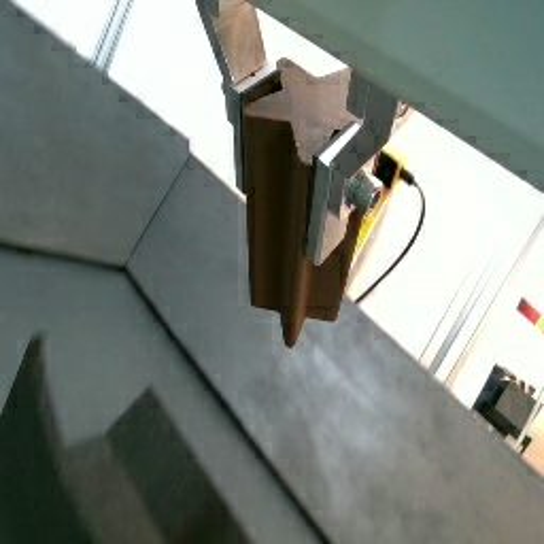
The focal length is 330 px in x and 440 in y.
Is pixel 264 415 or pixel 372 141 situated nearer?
pixel 372 141

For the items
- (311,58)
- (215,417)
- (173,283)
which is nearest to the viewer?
(215,417)

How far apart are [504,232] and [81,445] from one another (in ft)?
1.718

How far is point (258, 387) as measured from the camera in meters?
0.380

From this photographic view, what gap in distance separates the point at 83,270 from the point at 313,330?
28.9 centimetres

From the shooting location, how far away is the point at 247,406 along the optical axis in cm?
36.7

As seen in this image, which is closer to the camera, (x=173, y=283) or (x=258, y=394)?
(x=258, y=394)

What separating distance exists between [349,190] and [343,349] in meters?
0.326

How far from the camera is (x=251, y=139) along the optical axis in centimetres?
12.5

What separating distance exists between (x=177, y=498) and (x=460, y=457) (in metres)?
0.302

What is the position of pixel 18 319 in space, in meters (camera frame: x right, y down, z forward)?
(-0.210, 0.029, 0.279)

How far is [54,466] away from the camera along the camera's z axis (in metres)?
0.147

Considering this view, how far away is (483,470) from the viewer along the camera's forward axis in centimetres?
35.1

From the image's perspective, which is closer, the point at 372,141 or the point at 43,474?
the point at 372,141

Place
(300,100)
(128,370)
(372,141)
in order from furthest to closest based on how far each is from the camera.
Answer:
1. (128,370)
2. (300,100)
3. (372,141)

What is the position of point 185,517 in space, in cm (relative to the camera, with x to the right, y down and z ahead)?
(-5.2, 12.0, 21.7)

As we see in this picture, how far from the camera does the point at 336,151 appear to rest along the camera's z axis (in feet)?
0.350

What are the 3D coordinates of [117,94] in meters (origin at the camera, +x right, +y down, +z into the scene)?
(-0.212, -0.194, 0.474)

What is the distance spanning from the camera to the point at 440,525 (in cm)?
32.0

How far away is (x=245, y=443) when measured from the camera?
1.163 feet

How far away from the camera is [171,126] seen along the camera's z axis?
0.572m

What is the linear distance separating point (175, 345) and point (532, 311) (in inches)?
19.01

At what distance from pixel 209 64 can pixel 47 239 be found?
490 millimetres
